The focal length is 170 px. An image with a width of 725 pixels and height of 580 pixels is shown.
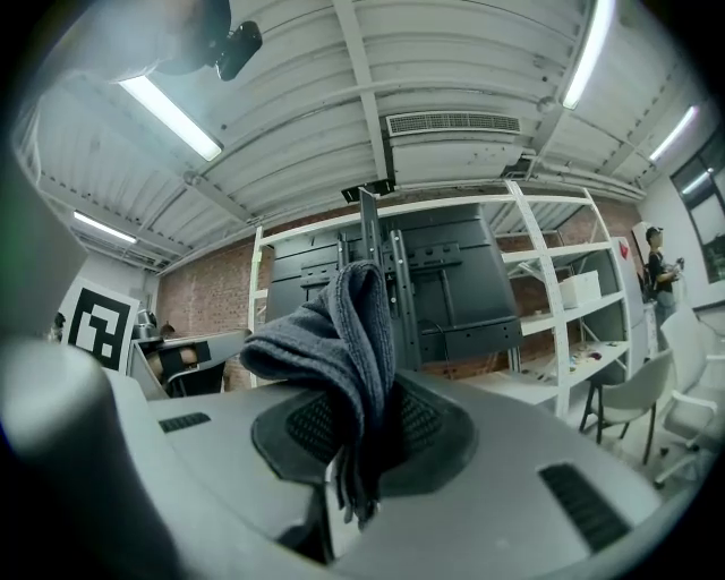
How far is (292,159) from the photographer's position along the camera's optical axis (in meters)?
1.516

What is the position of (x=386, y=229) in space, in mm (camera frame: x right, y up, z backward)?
(99, 271, -794)

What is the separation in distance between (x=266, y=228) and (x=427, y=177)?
2.149 m

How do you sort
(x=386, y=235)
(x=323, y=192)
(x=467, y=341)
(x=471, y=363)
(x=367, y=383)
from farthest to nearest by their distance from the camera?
(x=323, y=192)
(x=471, y=363)
(x=386, y=235)
(x=467, y=341)
(x=367, y=383)

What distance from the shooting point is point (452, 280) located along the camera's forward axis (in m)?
0.640

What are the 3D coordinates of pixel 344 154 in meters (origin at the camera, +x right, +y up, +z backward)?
(-0.226, 1.393, -1.548)

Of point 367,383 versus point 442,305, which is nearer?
point 367,383

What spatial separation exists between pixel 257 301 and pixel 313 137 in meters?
1.594

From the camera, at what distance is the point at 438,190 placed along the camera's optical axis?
5.533ft

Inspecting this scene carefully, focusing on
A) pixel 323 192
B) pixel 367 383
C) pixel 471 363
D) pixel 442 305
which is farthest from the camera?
pixel 323 192

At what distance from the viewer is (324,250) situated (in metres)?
0.842

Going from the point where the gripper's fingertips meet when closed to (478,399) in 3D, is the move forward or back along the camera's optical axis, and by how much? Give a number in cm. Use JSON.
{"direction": "back", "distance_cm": 5.1}

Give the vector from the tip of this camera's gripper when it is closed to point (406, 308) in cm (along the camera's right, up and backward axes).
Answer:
(13.5, -2.0, -43.3)

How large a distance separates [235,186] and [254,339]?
8.602ft

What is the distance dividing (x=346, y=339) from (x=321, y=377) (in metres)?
0.023

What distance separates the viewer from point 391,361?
8.2cm

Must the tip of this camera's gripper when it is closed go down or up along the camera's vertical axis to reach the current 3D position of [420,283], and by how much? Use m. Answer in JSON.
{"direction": "up", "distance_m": 0.062}

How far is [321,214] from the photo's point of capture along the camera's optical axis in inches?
77.40

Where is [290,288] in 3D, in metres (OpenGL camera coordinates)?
(-0.387, -0.012, -0.834)

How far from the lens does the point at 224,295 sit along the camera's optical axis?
2.095 metres

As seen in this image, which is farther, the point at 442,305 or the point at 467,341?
the point at 442,305

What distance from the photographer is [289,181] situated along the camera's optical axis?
5.923 ft

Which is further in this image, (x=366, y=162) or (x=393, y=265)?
(x=366, y=162)

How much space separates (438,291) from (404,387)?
0.624 m

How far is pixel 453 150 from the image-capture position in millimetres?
1202

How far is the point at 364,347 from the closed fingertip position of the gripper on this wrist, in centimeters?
3.8

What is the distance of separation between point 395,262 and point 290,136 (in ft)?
5.680
